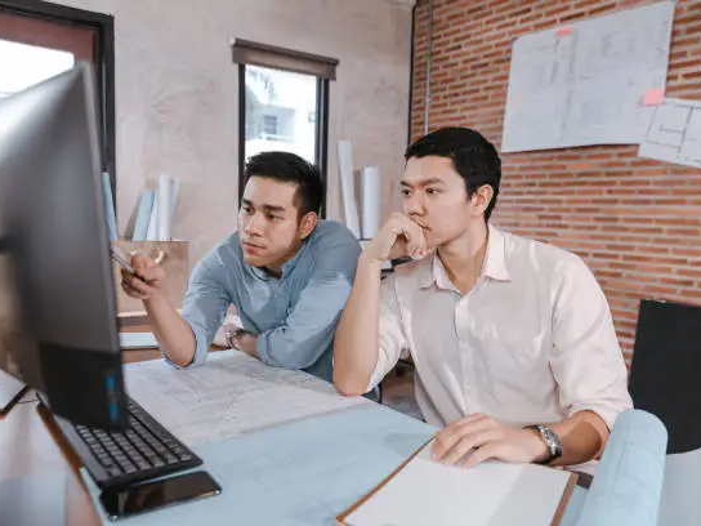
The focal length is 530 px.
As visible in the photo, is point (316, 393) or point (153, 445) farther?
point (316, 393)

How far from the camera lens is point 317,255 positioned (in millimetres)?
1509

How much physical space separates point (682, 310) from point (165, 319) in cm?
283

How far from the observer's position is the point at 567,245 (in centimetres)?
347

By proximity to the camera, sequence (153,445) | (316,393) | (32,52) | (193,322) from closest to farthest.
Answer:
(153,445), (316,393), (193,322), (32,52)

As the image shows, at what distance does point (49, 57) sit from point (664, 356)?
3.72 meters

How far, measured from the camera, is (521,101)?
3652mm

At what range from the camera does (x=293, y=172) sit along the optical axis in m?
1.52

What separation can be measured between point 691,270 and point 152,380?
2.91 meters

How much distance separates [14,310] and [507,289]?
1.06 metres

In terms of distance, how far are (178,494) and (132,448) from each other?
145mm

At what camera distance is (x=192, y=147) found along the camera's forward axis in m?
3.23

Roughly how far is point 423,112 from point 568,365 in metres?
3.39

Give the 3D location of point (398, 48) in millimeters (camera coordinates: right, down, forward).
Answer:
(382, -1701, 4236)

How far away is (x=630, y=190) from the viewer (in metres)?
3.18

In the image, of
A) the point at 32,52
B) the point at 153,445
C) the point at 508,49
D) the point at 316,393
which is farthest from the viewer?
the point at 508,49

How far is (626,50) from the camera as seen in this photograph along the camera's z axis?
3.15 metres

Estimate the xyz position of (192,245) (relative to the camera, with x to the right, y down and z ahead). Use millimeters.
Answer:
(-982, -108, 3294)

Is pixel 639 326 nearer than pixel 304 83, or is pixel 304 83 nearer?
pixel 639 326

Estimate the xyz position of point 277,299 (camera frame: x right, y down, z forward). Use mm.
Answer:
(-212, 107, 1545)

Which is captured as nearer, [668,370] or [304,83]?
[668,370]

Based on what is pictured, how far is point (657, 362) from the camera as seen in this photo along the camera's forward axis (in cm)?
301

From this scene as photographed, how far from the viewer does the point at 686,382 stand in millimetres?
2860
